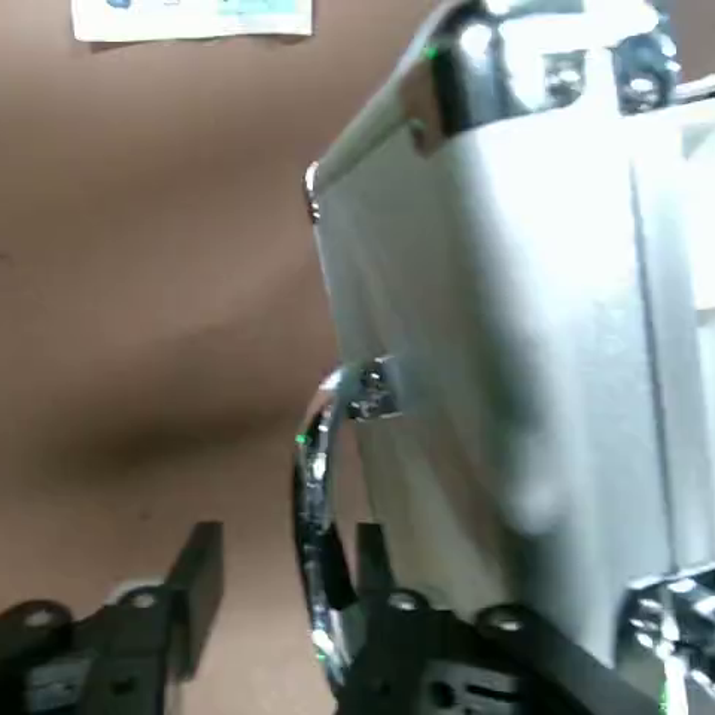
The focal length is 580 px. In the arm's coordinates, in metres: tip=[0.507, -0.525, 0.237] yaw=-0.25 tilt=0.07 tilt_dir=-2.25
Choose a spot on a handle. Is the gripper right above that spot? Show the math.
Handle: pixel (316, 499)
Going straight down, the gripper lands at: (290, 553)
Gap right in the image ~ 0.008 m
Gap up in the image ~ 0.018 m
Image right, in the arm's axes = (cos(yaw), sin(yaw)) = (cos(-0.25), sin(-0.25)) = (0.969, -0.247)
Image up, in the arm's axes = (-sin(yaw), cos(yaw)) = (0.247, 0.969)
Move = gap right * image right + gap up * image up = 0.008 * (0.969, -0.247) + 0.018 * (0.247, 0.969) = (0.012, 0.015) m
Target = tip + move = (0.507, -0.525) + (0.012, 0.015) = (0.519, -0.510) m
Length of the move = sqrt(0.012**2 + 0.015**2) = 0.019 m
Lined up (within 0.02 m)? 0.019 < 0.02, so yes
